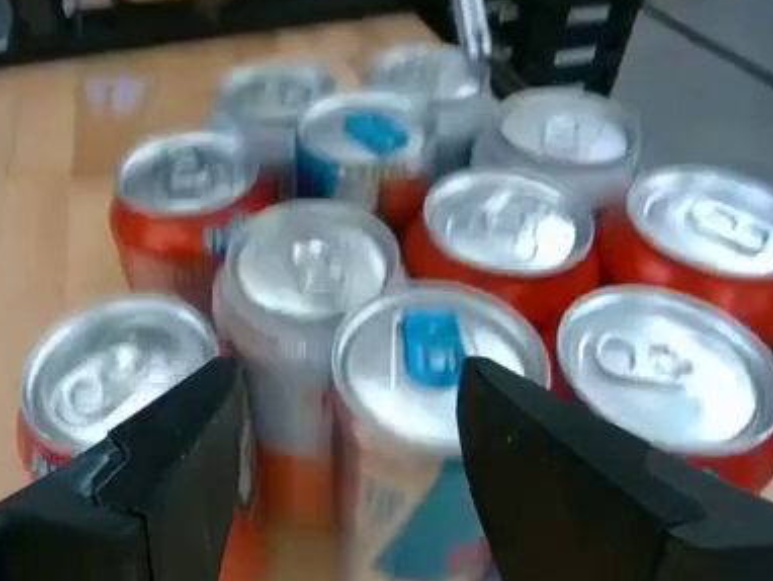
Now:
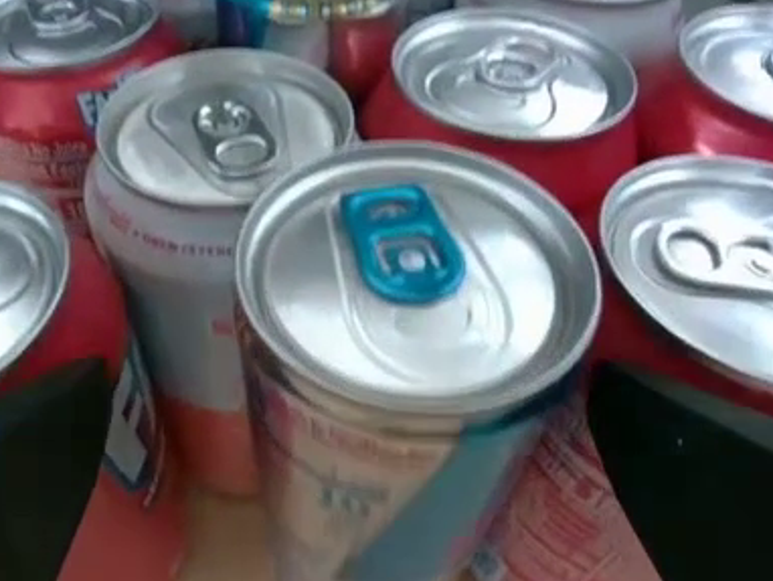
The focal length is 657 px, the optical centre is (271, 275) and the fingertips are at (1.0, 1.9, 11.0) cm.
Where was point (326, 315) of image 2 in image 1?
[386, 391]
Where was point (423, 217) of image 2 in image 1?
[450, 333]
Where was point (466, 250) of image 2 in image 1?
[471, 352]
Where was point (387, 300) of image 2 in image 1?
[420, 382]
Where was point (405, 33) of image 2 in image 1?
[434, 185]
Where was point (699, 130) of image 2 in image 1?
[638, 263]
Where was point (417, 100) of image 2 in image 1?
[441, 239]
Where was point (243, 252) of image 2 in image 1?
[336, 350]
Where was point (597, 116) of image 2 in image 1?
[566, 255]
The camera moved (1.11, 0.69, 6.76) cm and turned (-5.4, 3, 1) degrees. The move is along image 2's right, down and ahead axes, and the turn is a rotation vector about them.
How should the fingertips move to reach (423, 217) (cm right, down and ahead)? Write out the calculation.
Same point in image 1: (450, 333)
Lens distortion: small
With the camera's turn undone = (450, 333) rotated by (5.4, -3, -1) degrees = (413, 268)
Parallax in y = 268 - 217 = 51 px
Pixels from centre = 268 - 275 = -7 px
Depth = (focal length · move down - pixels from centre · move ahead) / parallax = (657 · 0.69 - (-7) · 6.76) / 51 = (453.33 - (-47.32)) / 51 = 500.65 / 51 = 9.8 cm
Right of the camera = (x - centre x) · depth / focal length = (423 - 271) · 9.8 / 657 = 2.3 cm
Down from the camera = (y - centre y) · depth / focal length = (217 - 275) · 9.8 / 657 = -0.9 cm
From the fingertips = (right, down, depth) - fingertips = (2.3, -0.9, 9.8) - (1.0, 1.9, 11.0) = (1.3, -2.8, -1.2) cm
Between the fingers? no
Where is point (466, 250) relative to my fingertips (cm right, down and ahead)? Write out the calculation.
Same point in image 1: (471, 352)
Lens distortion: small
With the camera's turn undone = (471, 352) rotated by (5.4, -3, -1) degrees = (434, 286)
Parallax in y = 286 - 250 = 36 px
Pixels from centre = 286 - 275 = 11 px
Depth = (focal length · move down - pixels from centre · move ahead) / parallax = (657 · 0.69 - 11 · 6.76) / 36 = (453.33 - 74.36) / 36 = 378.97 / 36 = 10.5 cm
Right of the camera = (x - centre x) · depth / focal length = (466 - 271) · 10.5 / 657 = 3.1 cm
Down from the camera = (y - centre y) · depth / focal length = (250 - 275) · 10.5 / 657 = -0.4 cm
From the fingertips = (right, down, depth) - fingertips = (3.1, -0.4, 10.5) - (1.0, 1.9, 11.0) = (2.1, -2.3, -0.5) cm
Between the fingers? no
